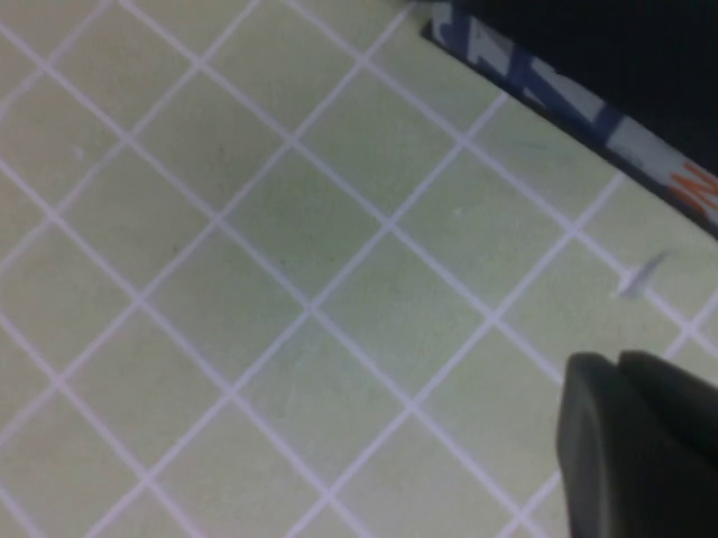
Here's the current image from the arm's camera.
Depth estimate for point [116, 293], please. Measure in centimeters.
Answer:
25.5
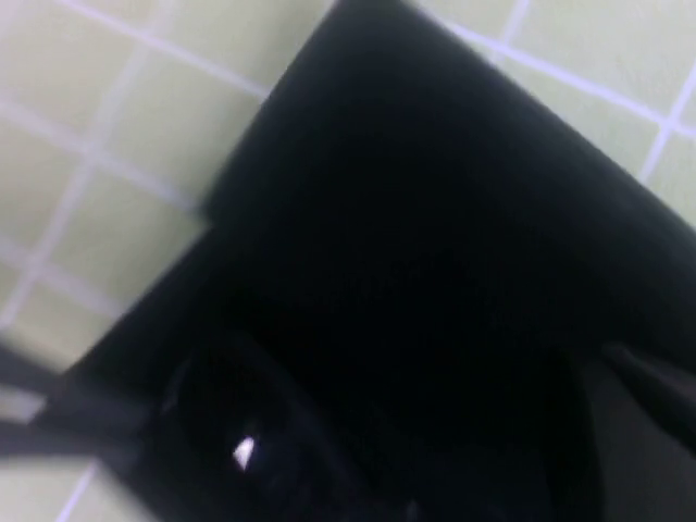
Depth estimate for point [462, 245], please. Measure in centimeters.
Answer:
18.5
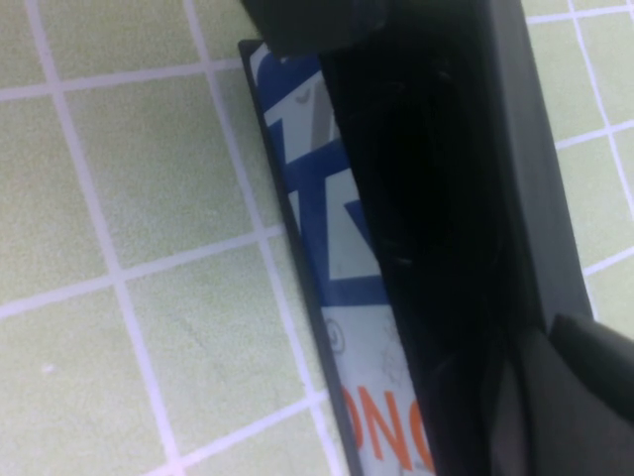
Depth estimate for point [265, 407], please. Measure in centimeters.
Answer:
16.3
